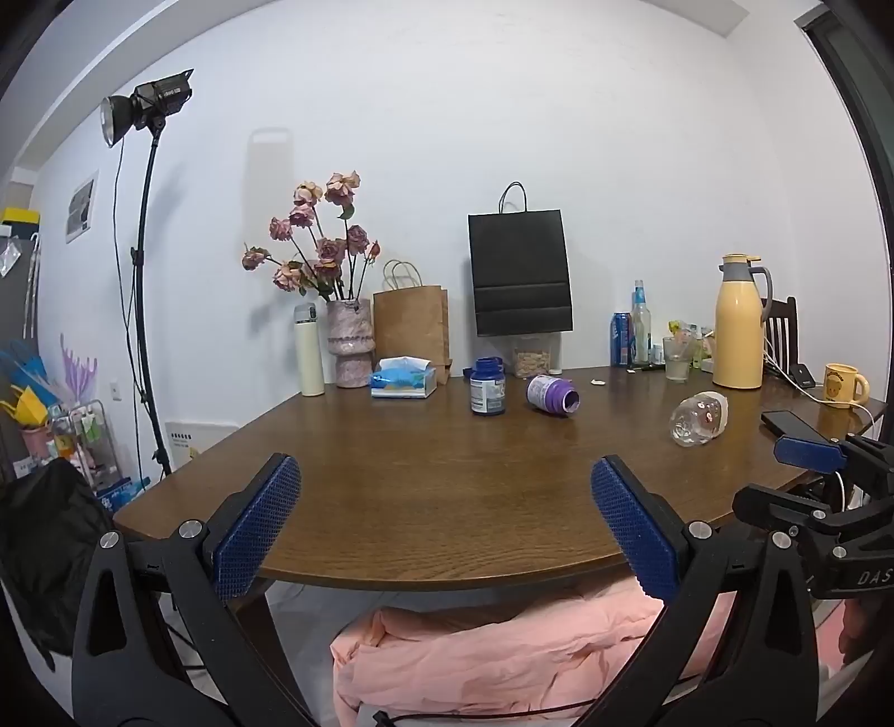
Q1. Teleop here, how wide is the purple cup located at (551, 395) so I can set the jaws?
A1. 6.6 centimeters.

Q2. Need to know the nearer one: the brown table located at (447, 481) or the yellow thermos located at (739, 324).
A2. The brown table.

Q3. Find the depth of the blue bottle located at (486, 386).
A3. 61.8 centimeters.

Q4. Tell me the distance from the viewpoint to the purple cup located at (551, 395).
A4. 57.7 centimeters.

